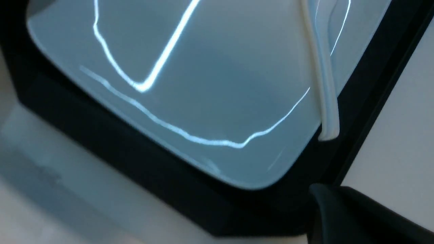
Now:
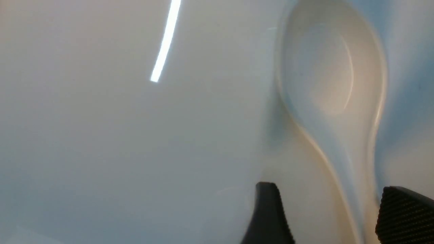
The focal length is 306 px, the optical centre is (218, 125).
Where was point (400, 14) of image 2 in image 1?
out of view
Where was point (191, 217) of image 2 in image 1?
[215, 27]
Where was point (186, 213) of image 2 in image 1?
[213, 24]
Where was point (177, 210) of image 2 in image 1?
[208, 21]
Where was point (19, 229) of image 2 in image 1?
[111, 13]
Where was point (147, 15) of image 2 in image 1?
out of view
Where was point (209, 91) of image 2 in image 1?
out of view
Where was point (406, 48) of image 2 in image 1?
out of view
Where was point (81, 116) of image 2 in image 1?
out of view
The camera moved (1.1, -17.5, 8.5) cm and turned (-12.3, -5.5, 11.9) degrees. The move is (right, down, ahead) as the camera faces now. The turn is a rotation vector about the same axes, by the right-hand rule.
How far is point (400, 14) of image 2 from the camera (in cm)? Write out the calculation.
Same point in image 1: out of view, so can't triangulate
Estimated depth ≈ 12.6 cm
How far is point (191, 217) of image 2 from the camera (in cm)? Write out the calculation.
Same point in image 1: (215, 27)
Lens distortion: small
With the camera's turn undone = (215, 27) rotated by (12.3, 5.5, -11.9) degrees = (216, -52)
Shift in y = -52 − 217 = -269 px
Pixels from centre = -52 − 125 = -177 px
Depth = (focal length × move down − pixels from centre × move ahead) / shift = (306 × (-17.5) − (-177) × 8.5) / (-269) = (-5355 − (-1504.5)) / (-269) = -3850.5 / (-269) = 14.3 cm
